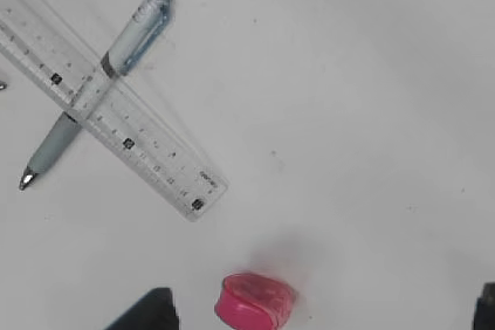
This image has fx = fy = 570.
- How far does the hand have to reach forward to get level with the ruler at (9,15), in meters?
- About 0.219 meters
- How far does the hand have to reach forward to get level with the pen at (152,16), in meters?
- About 0.215 meters
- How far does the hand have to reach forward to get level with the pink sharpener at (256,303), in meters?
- About 0.147 meters
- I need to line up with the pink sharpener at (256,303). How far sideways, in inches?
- Left 1.2 inches
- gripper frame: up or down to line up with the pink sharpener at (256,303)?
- Down
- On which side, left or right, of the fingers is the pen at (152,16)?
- Left
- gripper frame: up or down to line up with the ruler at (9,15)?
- Up
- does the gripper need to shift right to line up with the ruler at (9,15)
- No
